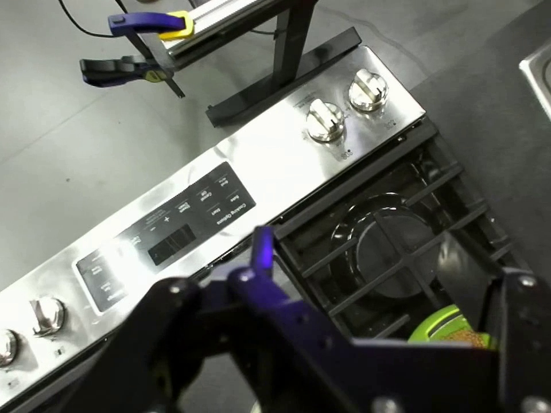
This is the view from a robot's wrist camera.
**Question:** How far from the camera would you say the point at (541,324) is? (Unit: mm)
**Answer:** About 94 mm

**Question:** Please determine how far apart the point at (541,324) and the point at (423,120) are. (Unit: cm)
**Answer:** About 49.5 cm

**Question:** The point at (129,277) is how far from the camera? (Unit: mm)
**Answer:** About 576 mm

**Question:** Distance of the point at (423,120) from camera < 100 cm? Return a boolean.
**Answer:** True

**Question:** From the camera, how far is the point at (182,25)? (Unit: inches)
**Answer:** About 18.3 in

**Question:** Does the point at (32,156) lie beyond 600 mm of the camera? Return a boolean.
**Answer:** True

